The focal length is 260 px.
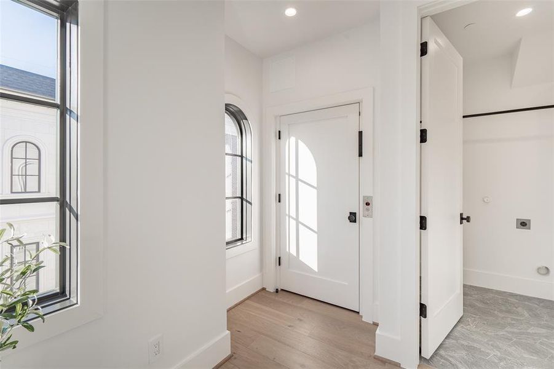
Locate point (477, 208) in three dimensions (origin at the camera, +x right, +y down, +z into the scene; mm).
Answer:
(2370, 287, 3090)

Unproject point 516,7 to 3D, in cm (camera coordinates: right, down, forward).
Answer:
(191, -141, 208)

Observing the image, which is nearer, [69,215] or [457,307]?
[69,215]

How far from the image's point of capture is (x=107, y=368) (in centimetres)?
123

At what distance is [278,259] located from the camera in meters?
3.00

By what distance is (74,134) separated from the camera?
1.14 meters

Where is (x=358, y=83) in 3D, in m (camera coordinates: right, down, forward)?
(0.76, -0.94, 2.42)

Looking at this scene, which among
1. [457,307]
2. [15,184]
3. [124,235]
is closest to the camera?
[15,184]

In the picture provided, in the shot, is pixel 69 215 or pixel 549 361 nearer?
pixel 69 215

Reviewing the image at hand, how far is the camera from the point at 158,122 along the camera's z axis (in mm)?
1439

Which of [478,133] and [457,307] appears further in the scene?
[478,133]

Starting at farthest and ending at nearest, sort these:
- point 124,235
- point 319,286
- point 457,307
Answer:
point 319,286 > point 457,307 > point 124,235

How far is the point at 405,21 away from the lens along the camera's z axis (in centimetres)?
175

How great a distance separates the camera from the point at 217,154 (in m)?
1.79

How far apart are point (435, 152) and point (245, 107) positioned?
1821mm

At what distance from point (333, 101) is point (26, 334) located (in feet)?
8.35

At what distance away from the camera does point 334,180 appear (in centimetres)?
261

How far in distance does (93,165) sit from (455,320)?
2848mm

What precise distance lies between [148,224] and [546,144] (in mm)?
3748

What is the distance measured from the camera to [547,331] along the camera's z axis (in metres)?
2.12

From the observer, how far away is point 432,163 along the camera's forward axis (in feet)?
5.92

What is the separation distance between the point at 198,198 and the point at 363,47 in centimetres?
199

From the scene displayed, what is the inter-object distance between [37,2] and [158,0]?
55 cm
